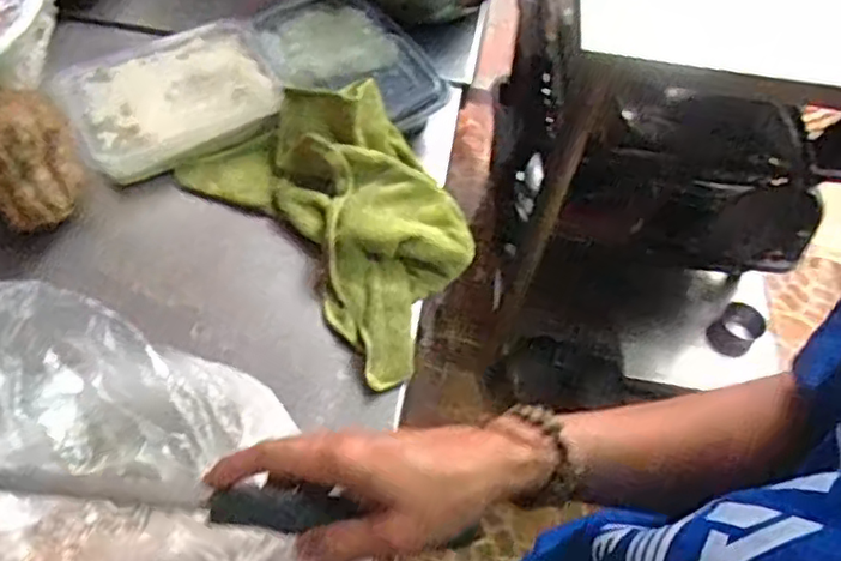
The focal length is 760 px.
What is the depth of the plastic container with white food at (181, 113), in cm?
70.3
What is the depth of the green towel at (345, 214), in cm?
63.2
